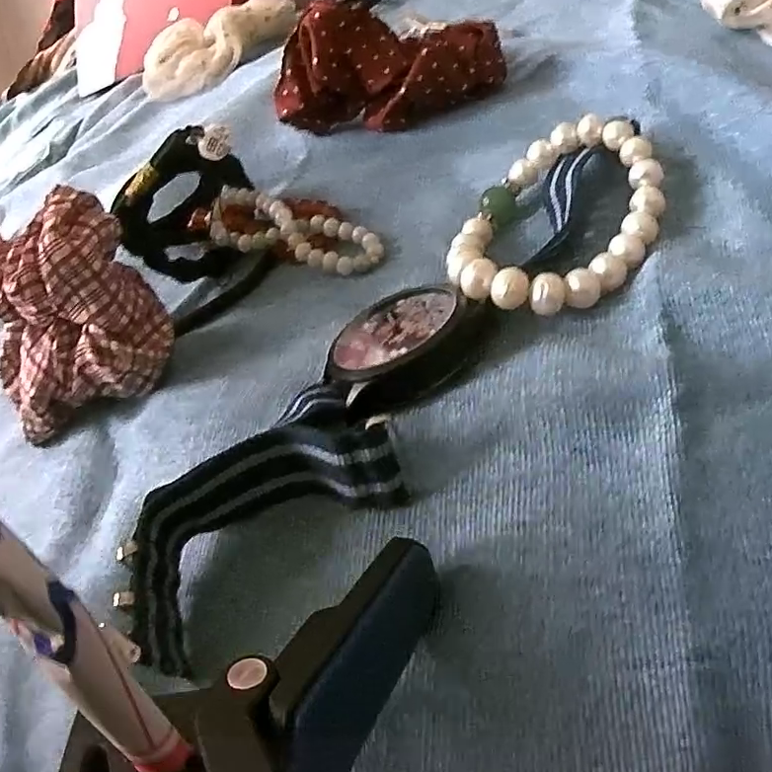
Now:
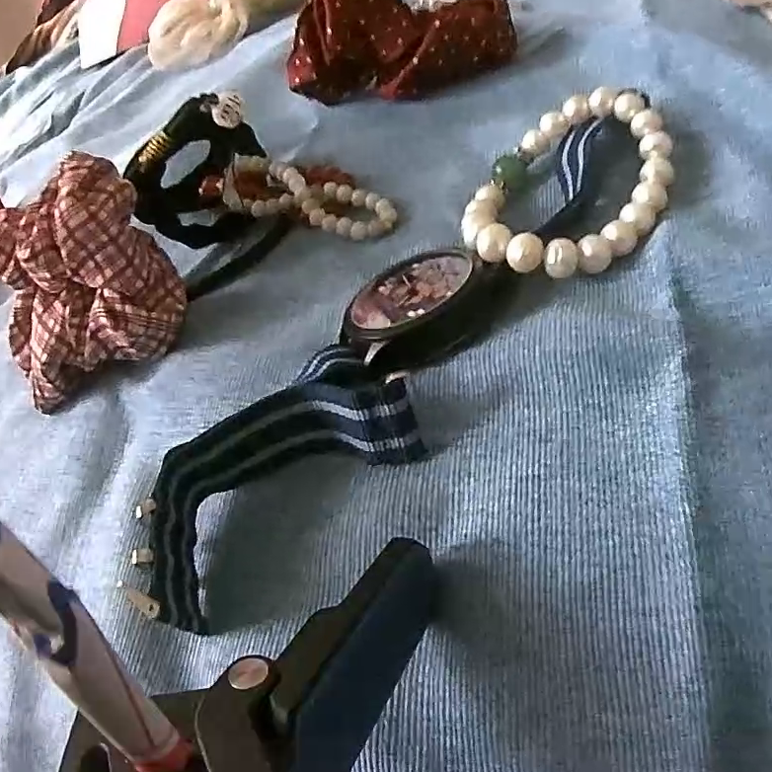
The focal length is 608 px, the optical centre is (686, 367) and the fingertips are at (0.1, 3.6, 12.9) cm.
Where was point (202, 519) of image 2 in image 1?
[185, 562]
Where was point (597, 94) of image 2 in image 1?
[586, 122]
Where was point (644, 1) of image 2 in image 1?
[635, 25]
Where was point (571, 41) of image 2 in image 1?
[561, 68]
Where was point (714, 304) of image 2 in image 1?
[705, 339]
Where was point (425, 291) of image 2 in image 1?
[409, 329]
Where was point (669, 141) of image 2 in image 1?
[660, 169]
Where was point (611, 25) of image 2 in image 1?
[602, 50]
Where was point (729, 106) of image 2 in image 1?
[721, 131]
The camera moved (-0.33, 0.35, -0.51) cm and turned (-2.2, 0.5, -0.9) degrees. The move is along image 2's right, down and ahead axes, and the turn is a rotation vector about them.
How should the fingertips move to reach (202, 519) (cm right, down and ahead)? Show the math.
Same point in image 1: (185, 562)
Lens distortion: too large to triangulate
Estimated depth ≈ 10.9 cm
Right of the camera ≈ -11.7 cm
Down from the camera ≈ 3.7 cm
From the fingertips = (right, down, depth) − fingertips = (-11.7, 3.7, 10.9) − (0.1, 3.6, 12.9) = (-11.8, 0.1, -2.0) cm
Is that point where the fingertips would close? no
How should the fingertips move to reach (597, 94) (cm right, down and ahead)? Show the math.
Same point in image 1: (586, 122)
Lens distortion: significant, but it mostly cancels in the depth
With the camera's turn undone = (586, 122) rotated by (2.2, -0.5, 0.9) degrees = (583, 92)
Shift in x = 583 − 597 = -14 px
Pixels from centre = 583 − 686 = -103 px
Depth = (focal length × move right − pixels from centre × move ahead) ÷ shift = (608 × (-0.33) − (-103) × (-0.51)) ÷ (-14) = (-200.64 − 52.53) ÷ (-14) = -253.17 ÷ (-14) = 18.1 cm
Right of the camera ≈ -2.9 cm
Down from the camera ≈ -8.8 cm
From the fingertips = (right, down, depth) − fingertips = (-2.9, -8.8, 18.1) − (0.1, 3.6, 12.9) = (-3.0, -12.4, 5.2) cm
Is that point where the fingertips would close? no
